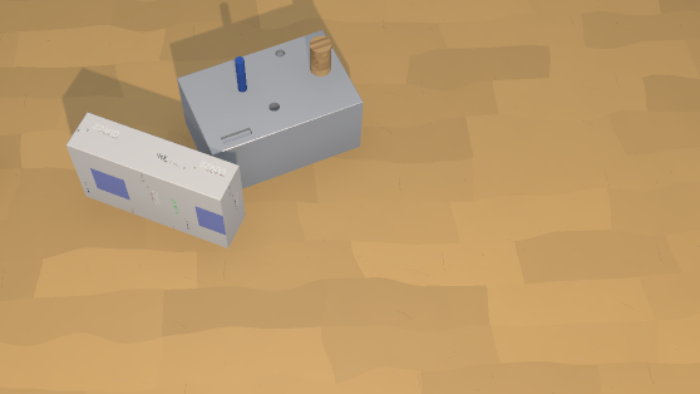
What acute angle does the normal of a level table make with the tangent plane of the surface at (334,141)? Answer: 0°
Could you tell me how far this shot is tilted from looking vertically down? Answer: 31°
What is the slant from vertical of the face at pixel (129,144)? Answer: 90°
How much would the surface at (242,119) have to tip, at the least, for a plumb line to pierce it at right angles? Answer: 0°
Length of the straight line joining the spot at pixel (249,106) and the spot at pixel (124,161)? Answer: 0.11 m
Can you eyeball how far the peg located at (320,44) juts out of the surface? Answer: 0.03 m
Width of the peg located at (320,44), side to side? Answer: 0.02 m
